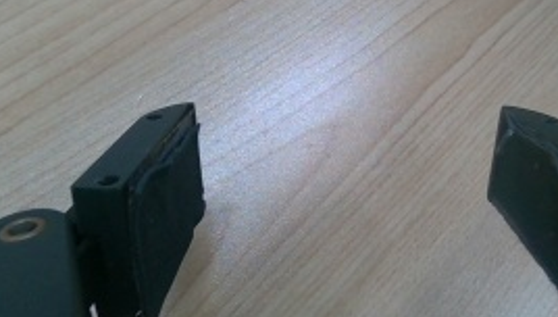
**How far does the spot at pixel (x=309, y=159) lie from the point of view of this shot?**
13.2 cm

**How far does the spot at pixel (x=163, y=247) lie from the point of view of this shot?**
8.5 cm

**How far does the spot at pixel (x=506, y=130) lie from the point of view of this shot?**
9.2 cm

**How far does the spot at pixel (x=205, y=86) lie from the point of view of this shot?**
13.8 cm

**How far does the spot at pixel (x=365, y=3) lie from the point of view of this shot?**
15.8 cm

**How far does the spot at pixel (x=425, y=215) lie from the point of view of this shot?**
12.8 cm

